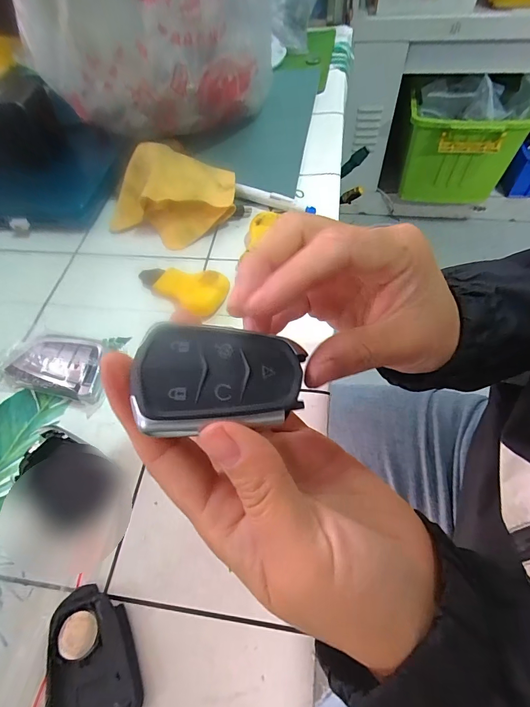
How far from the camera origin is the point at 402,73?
103.5 cm

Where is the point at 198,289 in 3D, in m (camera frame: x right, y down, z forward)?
(-0.048, -0.046, 0.255)

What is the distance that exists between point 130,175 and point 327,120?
0.243m

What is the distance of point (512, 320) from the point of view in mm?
179

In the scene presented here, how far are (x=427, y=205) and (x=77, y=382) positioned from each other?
4.666 ft

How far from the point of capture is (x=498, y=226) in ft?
4.375

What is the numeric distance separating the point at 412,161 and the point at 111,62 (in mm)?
1096

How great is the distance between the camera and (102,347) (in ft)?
0.788

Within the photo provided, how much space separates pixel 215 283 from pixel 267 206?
0.111m

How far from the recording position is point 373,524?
13.6 centimetres

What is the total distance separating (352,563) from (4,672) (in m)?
0.169

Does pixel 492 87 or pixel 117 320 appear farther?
pixel 492 87

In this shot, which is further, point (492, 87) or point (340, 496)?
point (492, 87)

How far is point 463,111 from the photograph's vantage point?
1.082 m

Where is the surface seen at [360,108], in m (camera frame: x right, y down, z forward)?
(0.289, -0.742, 1.076)

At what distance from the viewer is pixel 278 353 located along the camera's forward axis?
13.2cm

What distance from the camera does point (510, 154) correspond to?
111.2 centimetres

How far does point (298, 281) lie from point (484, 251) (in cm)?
157.9

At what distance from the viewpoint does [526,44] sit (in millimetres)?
945

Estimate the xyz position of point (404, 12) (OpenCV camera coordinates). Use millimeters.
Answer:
(364, -887, 925)

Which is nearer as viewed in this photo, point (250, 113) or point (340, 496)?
point (340, 496)

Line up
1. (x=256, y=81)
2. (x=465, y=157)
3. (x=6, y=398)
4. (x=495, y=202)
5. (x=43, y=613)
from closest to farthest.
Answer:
1. (x=43, y=613)
2. (x=6, y=398)
3. (x=256, y=81)
4. (x=465, y=157)
5. (x=495, y=202)

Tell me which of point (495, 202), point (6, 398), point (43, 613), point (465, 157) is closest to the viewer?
point (43, 613)
